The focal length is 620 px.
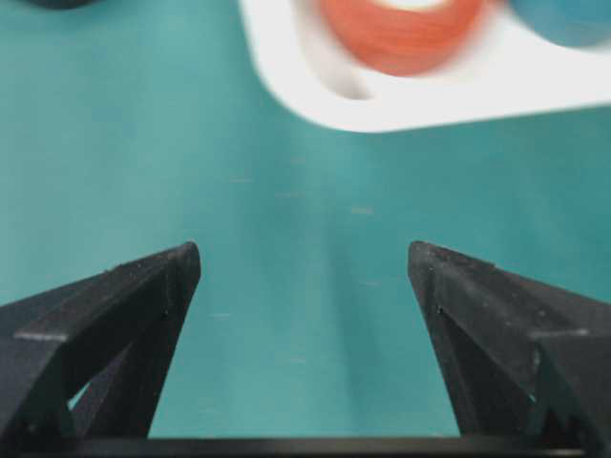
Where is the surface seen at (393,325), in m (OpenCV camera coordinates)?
(0.035, 0.033, 0.234)

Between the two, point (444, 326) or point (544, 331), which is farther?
point (444, 326)

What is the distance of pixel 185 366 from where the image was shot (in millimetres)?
228

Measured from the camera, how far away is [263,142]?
25.2 cm

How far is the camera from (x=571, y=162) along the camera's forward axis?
254 millimetres

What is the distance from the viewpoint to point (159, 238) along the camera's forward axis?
0.787ft

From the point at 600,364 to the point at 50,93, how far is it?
0.777 feet

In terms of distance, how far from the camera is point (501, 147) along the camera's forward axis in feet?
0.836

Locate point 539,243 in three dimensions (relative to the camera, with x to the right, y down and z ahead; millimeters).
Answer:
(94, 2, 245)

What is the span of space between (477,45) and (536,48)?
0.025 metres

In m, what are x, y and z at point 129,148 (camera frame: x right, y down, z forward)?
(-0.069, -0.036, 0.249)

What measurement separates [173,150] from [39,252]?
65 millimetres

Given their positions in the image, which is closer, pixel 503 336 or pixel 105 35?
pixel 503 336

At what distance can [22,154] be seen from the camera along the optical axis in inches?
9.74

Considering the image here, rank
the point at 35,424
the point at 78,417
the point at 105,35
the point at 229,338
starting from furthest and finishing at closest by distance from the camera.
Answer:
the point at 105,35
the point at 229,338
the point at 78,417
the point at 35,424

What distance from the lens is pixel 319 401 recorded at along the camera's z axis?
0.742 feet

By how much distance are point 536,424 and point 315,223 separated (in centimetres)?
15.8

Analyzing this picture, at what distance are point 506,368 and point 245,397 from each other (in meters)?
0.143

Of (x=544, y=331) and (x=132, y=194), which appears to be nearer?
(x=544, y=331)

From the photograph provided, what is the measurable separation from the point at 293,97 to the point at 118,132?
81mm

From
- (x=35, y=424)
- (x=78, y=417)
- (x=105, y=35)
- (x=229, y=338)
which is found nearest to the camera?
(x=35, y=424)

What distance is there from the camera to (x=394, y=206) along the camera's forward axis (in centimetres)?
24.6

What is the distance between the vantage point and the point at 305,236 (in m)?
0.242
